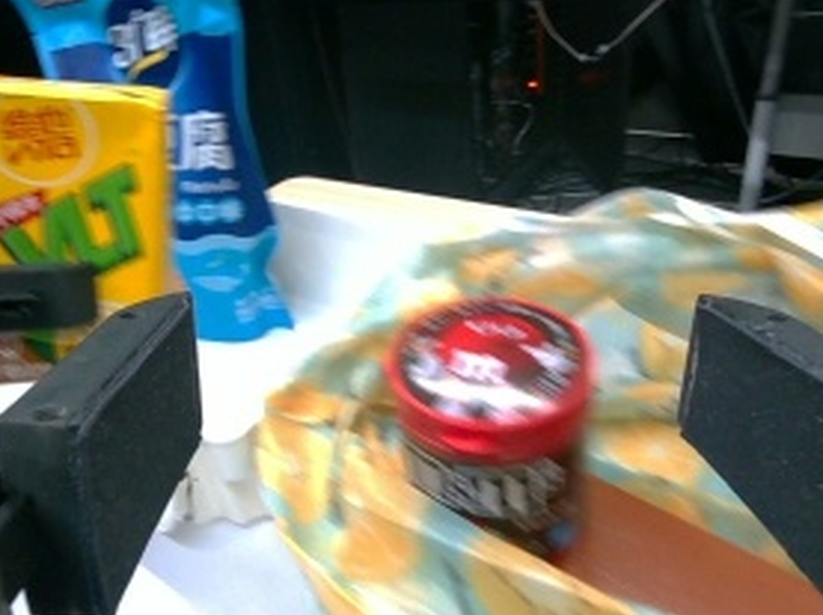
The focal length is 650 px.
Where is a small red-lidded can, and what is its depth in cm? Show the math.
Location: (491, 360)
Opposite edges: (473, 522), (498, 298)
Size in pixels = √((498 − 473)² + (522 − 298)²) = 225 px
True size ≈ 7.4 cm
Distance = focal length × true size / size in pixels = 650 × 7.4 / 225 = 21.4 cm
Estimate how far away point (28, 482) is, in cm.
6.4
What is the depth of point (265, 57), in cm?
148.4
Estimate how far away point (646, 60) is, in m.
1.983
